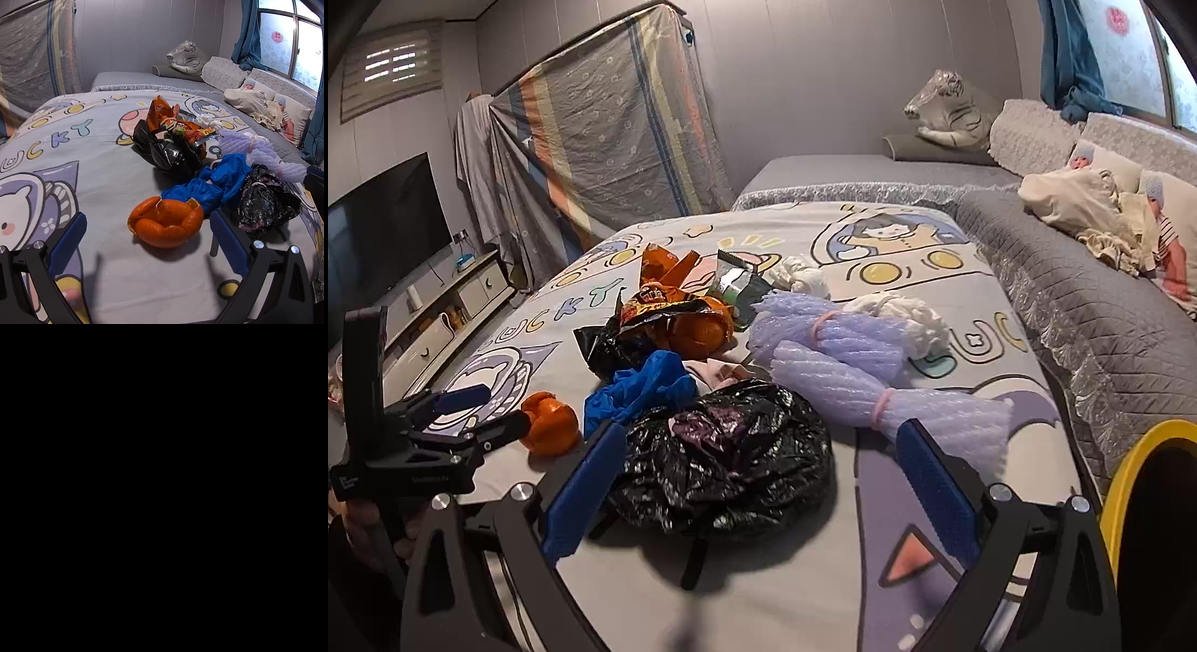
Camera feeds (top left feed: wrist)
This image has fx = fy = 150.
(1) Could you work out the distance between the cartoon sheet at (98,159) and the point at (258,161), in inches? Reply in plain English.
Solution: Straight-line distance, the cartoon sheet at (98,159) to the point at (258,161): 10 inches.
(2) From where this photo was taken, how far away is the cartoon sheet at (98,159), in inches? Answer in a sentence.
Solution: The camera is separated from the cartoon sheet at (98,159) by 8 inches.
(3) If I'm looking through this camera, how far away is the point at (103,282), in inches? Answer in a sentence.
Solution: Along the camera's viewing axis, the point at (103,282) is 4 inches out.
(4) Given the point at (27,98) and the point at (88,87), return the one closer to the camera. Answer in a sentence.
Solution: In the comparison between the point at (27,98) and the point at (88,87), the closer to the camera is the point at (27,98).
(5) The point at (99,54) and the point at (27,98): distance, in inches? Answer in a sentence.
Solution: From the point at (99,54) to the point at (27,98) it is 42 inches.
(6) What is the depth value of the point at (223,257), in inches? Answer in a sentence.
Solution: From the viewpoint of this photo, the point at (223,257) is 5 inches away.
